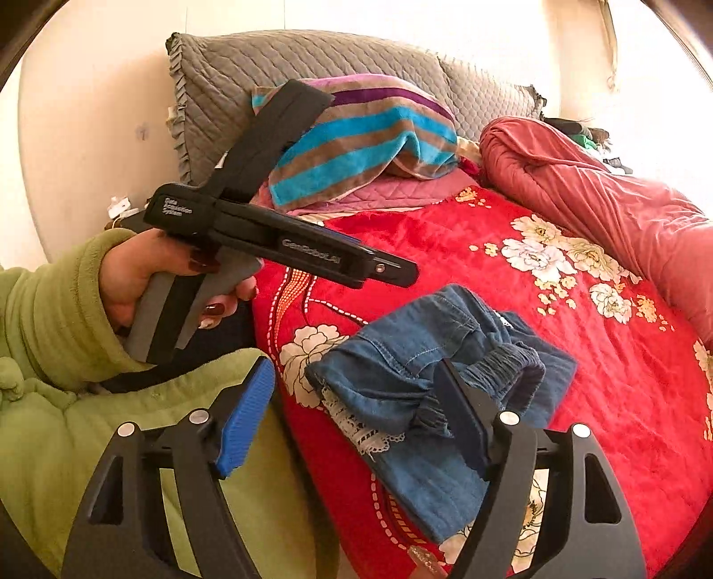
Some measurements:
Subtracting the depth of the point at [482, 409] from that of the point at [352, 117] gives 477 millimetres.
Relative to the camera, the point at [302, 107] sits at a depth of 121 millimetres.
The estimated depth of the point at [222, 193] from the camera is 122 millimetres.
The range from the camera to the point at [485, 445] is 65 millimetres.
